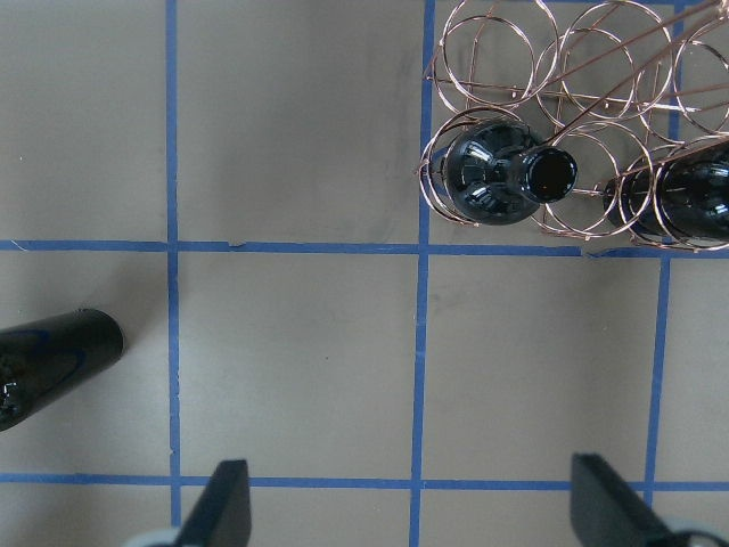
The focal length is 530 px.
Question: Guess how far the spot at pixel [540, 342] is from the lens. No need to be exact. Use a full sentence.
Answer: As far as I can tell, the spot at pixel [540, 342] is 0.53 m from the camera.

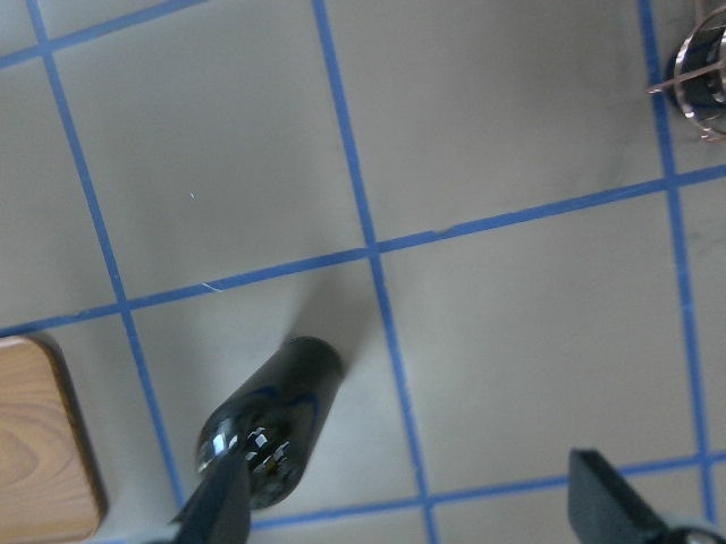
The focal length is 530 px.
Question: Guess how far the spot at pixel [123, 186] is from the lens. No need to be exact. Use a full sentence.
Answer: As far as I can tell, the spot at pixel [123, 186] is 0.48 m from the camera.

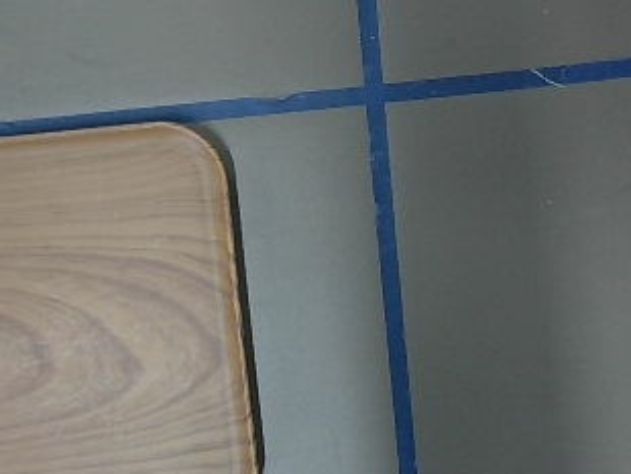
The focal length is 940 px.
Question: Guess how far the spot at pixel [267, 198] is from the lens. No need to be exact. Use a full sentence.
Answer: As far as I can tell, the spot at pixel [267, 198] is 0.50 m from the camera.

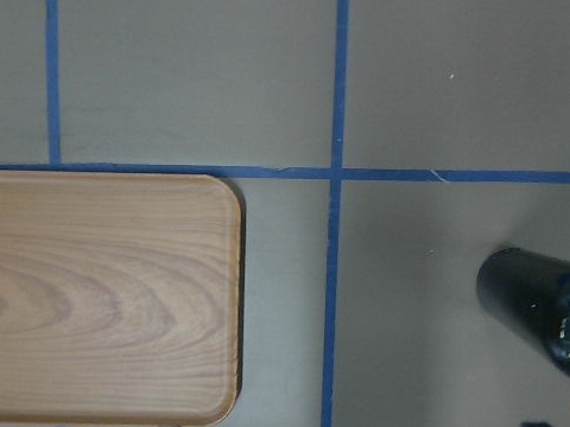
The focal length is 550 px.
Question: Guess how far the spot at pixel [315, 151] is from the lens. No need to be exact. Use a full sentence.
Answer: As far as I can tell, the spot at pixel [315, 151] is 0.48 m from the camera.

